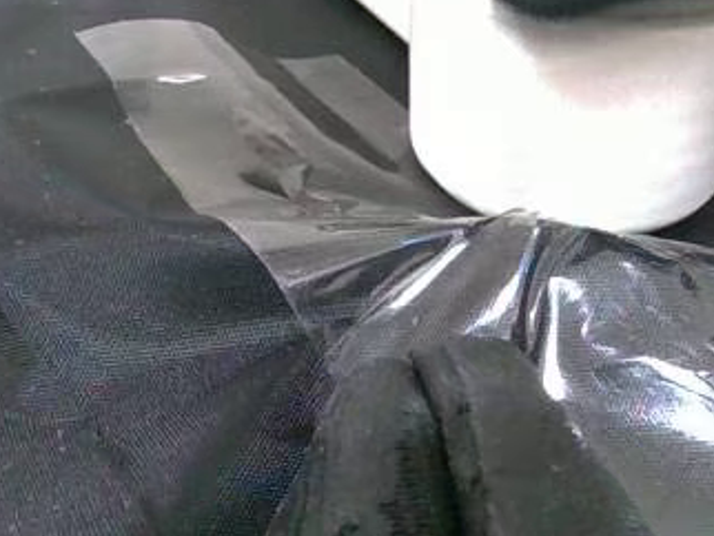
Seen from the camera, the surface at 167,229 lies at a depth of 13.2 cm.
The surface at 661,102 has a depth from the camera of 14.4 cm.
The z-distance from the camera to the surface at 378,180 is 14.4 cm.
